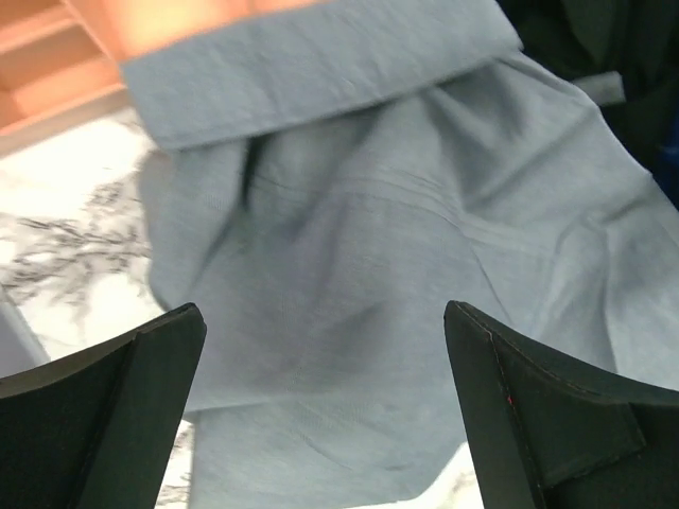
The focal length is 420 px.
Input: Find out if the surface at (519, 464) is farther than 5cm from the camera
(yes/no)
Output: Yes
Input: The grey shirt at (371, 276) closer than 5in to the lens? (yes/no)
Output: No
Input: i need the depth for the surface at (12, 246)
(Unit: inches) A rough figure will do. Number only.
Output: 11
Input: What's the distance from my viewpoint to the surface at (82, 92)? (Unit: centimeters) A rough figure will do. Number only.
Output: 25
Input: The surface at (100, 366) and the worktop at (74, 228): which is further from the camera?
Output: worktop at (74, 228)
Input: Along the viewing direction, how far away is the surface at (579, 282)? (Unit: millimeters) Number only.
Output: 241
